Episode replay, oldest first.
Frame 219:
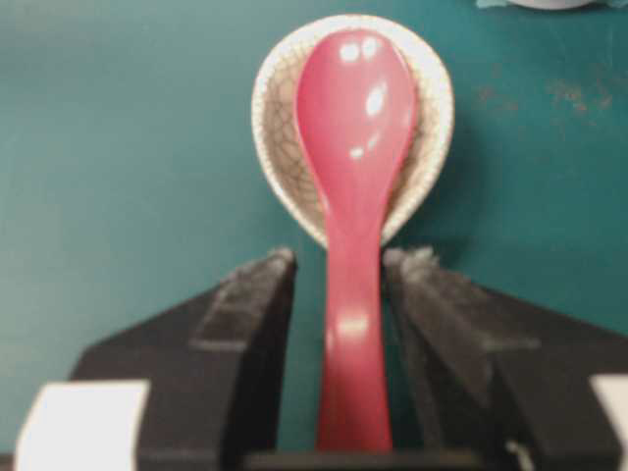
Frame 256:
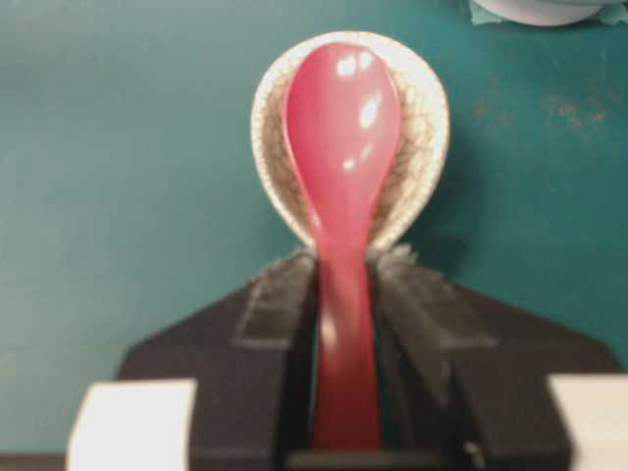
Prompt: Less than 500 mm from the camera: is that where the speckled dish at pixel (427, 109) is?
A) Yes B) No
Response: A

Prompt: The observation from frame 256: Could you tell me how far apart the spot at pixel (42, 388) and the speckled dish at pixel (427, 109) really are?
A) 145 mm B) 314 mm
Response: A

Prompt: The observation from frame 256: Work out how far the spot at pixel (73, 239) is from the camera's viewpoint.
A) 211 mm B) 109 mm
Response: A

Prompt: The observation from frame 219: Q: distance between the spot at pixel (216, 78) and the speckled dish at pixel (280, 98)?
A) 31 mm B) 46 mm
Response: B

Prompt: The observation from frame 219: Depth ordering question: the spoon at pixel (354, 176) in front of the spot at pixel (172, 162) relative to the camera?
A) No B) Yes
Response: B

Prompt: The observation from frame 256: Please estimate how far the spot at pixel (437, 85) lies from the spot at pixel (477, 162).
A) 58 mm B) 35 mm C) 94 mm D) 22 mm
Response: B

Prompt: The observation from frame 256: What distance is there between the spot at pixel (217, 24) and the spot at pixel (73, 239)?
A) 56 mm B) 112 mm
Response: B

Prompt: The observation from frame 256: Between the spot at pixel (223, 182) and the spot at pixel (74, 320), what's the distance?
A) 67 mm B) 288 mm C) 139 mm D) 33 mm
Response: A

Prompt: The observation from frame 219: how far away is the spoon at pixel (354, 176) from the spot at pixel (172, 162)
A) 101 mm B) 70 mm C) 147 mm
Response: B

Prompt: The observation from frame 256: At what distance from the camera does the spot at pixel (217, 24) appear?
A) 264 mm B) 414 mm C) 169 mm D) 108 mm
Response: A

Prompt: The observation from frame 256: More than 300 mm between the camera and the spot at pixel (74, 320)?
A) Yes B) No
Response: B

